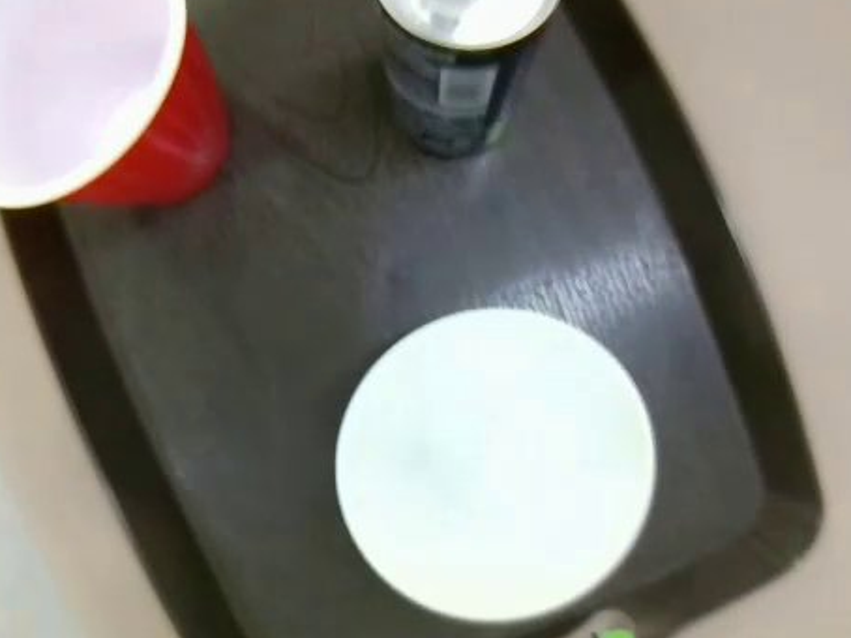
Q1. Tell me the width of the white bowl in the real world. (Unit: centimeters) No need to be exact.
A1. 11

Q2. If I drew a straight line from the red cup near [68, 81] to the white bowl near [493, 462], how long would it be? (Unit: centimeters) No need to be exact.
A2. 21

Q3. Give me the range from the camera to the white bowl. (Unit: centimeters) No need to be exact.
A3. 24

